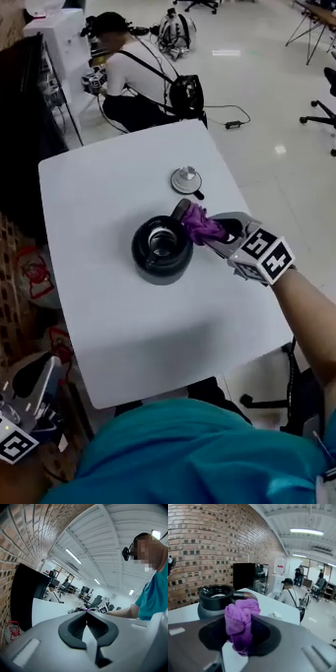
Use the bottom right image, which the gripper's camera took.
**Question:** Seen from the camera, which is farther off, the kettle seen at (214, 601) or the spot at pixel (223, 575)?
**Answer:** the spot at pixel (223, 575)

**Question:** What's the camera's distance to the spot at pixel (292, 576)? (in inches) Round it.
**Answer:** approx. 185 inches

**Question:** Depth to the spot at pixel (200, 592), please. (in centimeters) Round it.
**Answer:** approx. 11 centimeters

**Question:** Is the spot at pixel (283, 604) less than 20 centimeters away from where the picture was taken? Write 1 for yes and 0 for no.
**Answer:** 0

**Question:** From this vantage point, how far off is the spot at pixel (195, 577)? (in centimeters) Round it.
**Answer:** approx. 43 centimeters

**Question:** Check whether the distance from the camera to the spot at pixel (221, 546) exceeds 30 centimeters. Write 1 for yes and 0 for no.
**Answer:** 1

